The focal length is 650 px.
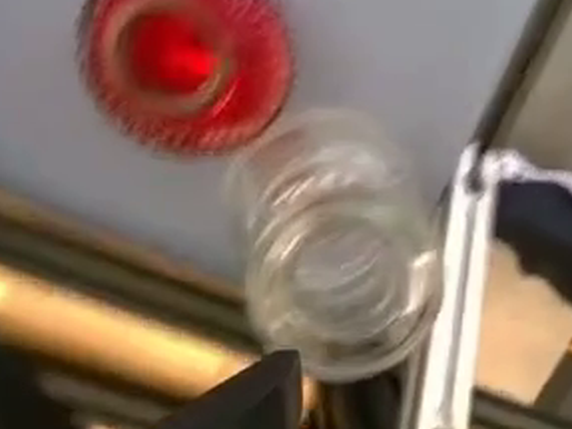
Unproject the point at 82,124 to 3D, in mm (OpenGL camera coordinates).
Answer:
(-79, 35, -280)

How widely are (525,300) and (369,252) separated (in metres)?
1.10

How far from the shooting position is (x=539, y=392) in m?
1.23

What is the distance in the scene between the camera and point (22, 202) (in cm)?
28.6

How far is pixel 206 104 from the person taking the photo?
0.18 meters

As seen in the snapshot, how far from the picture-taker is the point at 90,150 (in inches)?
11.13

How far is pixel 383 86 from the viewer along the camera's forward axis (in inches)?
11.01

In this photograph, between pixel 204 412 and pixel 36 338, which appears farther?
pixel 36 338

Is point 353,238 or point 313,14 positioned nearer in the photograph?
point 353,238

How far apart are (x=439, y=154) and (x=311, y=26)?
77mm

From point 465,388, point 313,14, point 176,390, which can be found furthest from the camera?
point 176,390

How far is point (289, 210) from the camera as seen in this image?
0.20 m

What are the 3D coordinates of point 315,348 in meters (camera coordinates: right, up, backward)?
(0.008, -0.035, -0.167)

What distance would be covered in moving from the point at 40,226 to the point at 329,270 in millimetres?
158

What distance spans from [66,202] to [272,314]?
149 millimetres

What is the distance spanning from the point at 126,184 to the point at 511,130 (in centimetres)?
16.9

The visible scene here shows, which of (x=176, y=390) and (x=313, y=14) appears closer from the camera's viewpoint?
(x=313, y=14)

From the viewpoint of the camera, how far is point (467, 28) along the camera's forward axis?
275 mm

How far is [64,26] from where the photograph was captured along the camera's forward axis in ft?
0.89

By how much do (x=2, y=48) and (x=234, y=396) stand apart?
227 mm

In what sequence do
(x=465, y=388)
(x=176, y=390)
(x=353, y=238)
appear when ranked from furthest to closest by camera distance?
(x=176, y=390) → (x=465, y=388) → (x=353, y=238)

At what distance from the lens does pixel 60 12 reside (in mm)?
270

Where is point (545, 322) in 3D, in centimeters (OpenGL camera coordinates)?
(50.2, -20.8, -118.4)
